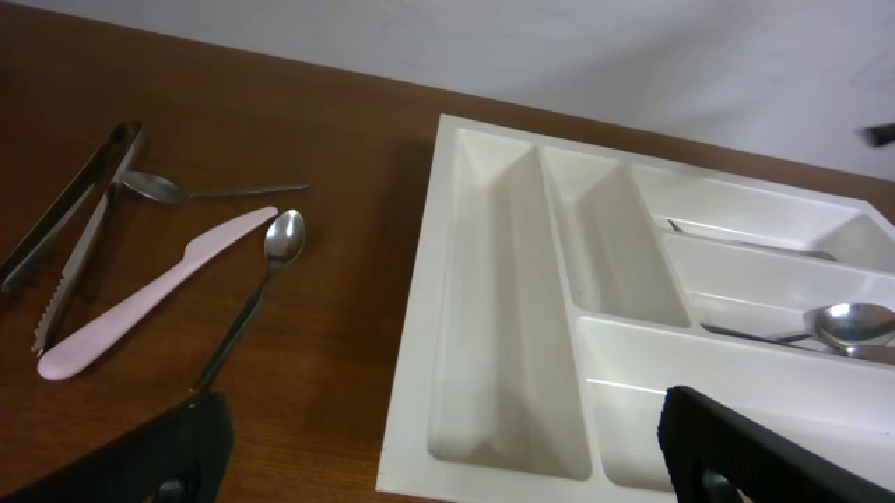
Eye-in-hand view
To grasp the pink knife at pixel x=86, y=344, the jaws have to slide left.
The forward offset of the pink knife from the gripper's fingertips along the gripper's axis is 0.122 m.
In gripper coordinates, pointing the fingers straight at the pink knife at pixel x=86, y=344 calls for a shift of 0.193 m to the left and 0.077 m down.
